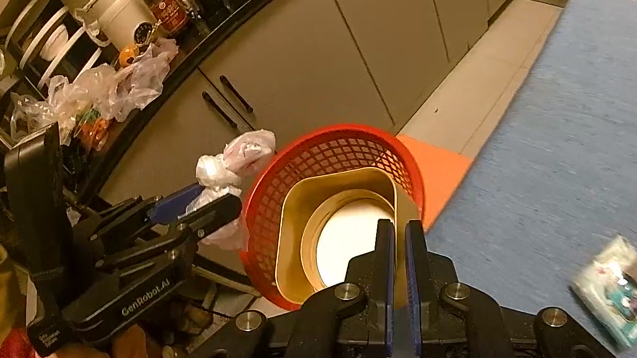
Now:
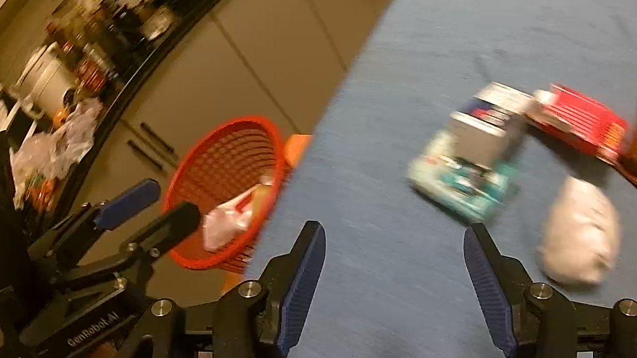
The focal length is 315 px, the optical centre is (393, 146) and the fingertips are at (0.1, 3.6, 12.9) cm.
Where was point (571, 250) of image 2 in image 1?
out of view
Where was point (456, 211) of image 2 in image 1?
[610, 332]
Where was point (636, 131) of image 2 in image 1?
out of view
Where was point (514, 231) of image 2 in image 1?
out of view
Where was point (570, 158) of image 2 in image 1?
out of view
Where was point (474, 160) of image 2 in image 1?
out of view
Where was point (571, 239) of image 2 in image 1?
out of view
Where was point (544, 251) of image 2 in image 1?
out of view
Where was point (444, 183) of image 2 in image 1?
[608, 300]
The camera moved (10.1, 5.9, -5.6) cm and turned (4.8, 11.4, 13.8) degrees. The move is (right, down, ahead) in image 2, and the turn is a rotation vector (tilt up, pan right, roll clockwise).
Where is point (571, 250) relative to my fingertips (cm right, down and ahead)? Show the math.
In image 1: out of view, so can't triangulate
Depth by eye ≈ 16.9 cm
Right of the camera ≈ 11.3 cm
Down from the camera ≈ 6.6 cm
From the fingertips = (right, down, depth) − fingertips = (11.3, 6.6, 16.9) − (0.1, 3.6, 12.9) = (11.2, 3.0, 4.0) cm
Is that point where the fingertips would close? no
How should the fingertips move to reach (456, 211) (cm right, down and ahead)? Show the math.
In image 1: (610, 332)
Lens distortion: too large to triangulate
Depth by eye ≈ 23.6 cm
Right of the camera ≈ 4.9 cm
Down from the camera ≈ 5.0 cm
From the fingertips = (right, down, depth) − fingertips = (4.9, 5.0, 23.6) − (0.1, 3.6, 12.9) = (4.8, 1.4, 10.7) cm
Is that point where the fingertips would close? no
